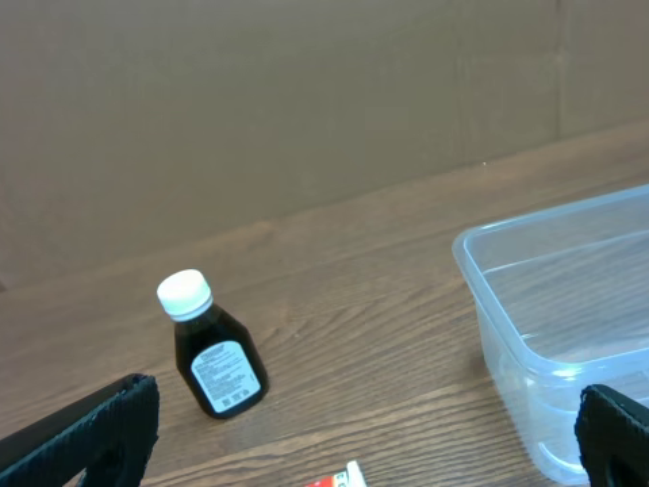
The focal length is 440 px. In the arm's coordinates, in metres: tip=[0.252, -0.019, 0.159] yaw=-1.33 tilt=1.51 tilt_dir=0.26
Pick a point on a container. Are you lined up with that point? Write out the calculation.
Container: pixel (615, 305)
Going straight down, the gripper lands: below the picture
Error right in the picture ≈ 0.160 m
Error up in the picture ≈ 0.201 m
Picture right, in the arm's axes = (cos(yaw), sin(yaw)) = (cos(-1.33), sin(-1.33)) = (0.238, -0.971)
Picture up, in the arm's axes = (-sin(yaw), cos(yaw)) = (0.971, 0.238)
Move = error right * picture right + error up * picture up = 0.160 * (0.238, -0.971) + 0.201 * (0.971, 0.238) = (0.233, -0.108) m
New position = tip + move = (0.252, -0.019) + (0.233, -0.108) = (0.485, -0.127) m
Length of the move = sqrt(0.233^2 + (-0.108)^2) = 0.257 m
Lined up (within 0.02 m)? 0.257 >= 0.02, so no
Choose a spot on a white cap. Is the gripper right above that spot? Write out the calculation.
White cap: pixel (183, 290)
Going straight down, the gripper lands: below the picture
Error right in the picture ≈ -0.131 m
Error up in the picture ≈ 0.159 m
Picture right, in the arm's axes = (cos(yaw), sin(yaw)) = (cos(-1.33), sin(-1.33)) = (0.238, -0.971)
Picture up, in the arm's axes = (-sin(yaw), cos(yaw)) = (0.971, 0.238)
Move = error right * picture right + error up * picture up = -0.131 * (0.238, -0.971) + 0.159 * (0.971, 0.238) = (0.123, 0.165) m
New position = tip + move = (0.252, -0.019) + (0.123, 0.165) = (0.375, 0.146) m
Length of the move = sqrt(0.123^2 + 0.165^2) = 0.206 m
Lined up (within 0.02 m)? 0.206 >= 0.02, so no
